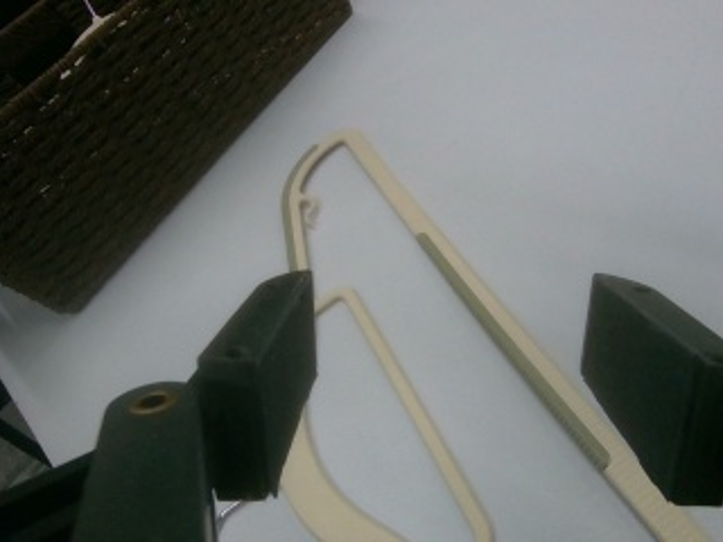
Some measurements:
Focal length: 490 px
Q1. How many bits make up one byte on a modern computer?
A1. Eight bits

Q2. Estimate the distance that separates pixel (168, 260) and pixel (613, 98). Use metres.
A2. Just about 0.315 meters.

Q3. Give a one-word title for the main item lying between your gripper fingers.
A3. Hanger

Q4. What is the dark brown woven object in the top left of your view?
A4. It is a wicker-style basket.

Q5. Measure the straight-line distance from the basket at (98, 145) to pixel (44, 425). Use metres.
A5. Around 0.189 meters, point to point.

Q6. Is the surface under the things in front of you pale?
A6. Yes, it's pale.

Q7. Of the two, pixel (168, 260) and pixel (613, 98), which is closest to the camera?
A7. It looks like pixel (613, 98) is nearer.

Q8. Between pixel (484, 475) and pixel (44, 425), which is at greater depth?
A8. Pixel (44, 425) lies farther out.

